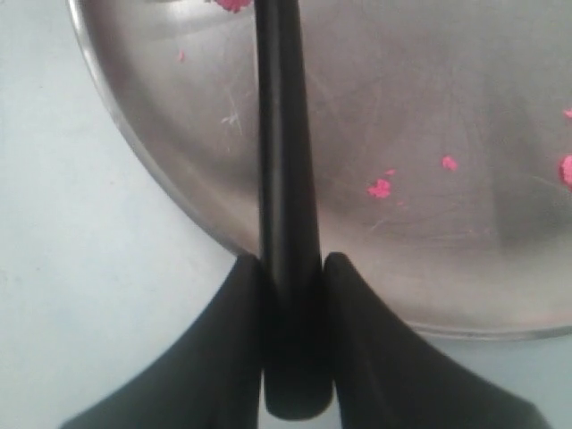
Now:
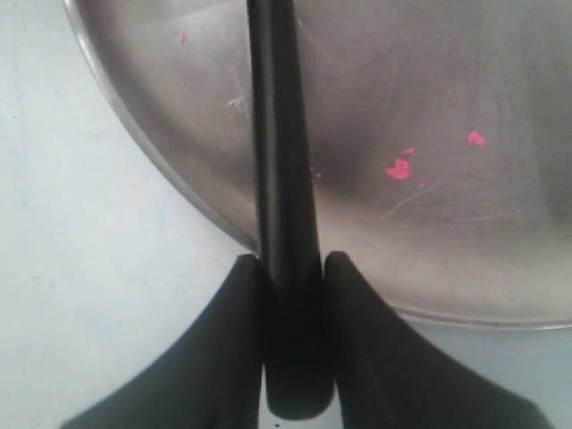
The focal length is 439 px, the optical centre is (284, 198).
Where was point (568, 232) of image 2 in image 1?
[531, 251]
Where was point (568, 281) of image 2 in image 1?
[531, 296]
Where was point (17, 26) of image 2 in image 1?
[18, 36]
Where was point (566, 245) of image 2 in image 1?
[528, 262]
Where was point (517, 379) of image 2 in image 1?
hidden
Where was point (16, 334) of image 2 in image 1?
out of view
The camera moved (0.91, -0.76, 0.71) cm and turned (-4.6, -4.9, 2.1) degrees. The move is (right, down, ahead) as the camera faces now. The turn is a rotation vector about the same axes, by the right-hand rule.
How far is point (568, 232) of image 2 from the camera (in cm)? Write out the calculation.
Same point in image 1: (531, 251)
Lens distortion: small
Without the rotation = (531, 251) rotated by (4.6, 4.9, -2.1) degrees = (583, 207)
Disparity in y = 207 - 232 = -25 px
Pixels from centre = 207 - 198 = 9 px
Depth = (focal length × move down - pixels from centre × move ahead) / disparity = (439 × (-0.76) - 9 × 0.71) / (-25) = (-333.64 - 6.39) / (-25) = -340.03 / (-25) = 13.6 cm
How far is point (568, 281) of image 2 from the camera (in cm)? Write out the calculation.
Same point in image 1: (531, 296)
Lens distortion: small
Without the rotation = (531, 296) rotated by (4.6, 4.9, -2.1) degrees = (582, 254)
Disparity in y = 254 - 281 = -27 px
Pixels from centre = 254 - 198 = 56 px
Depth = (focal length × move down - pixels from centre × move ahead) / disparity = (439 × (-0.76) - 56 × 0.71) / (-27) = (-333.64 - 39.76) / (-27) = -373.4 / (-27) = 13.8 cm
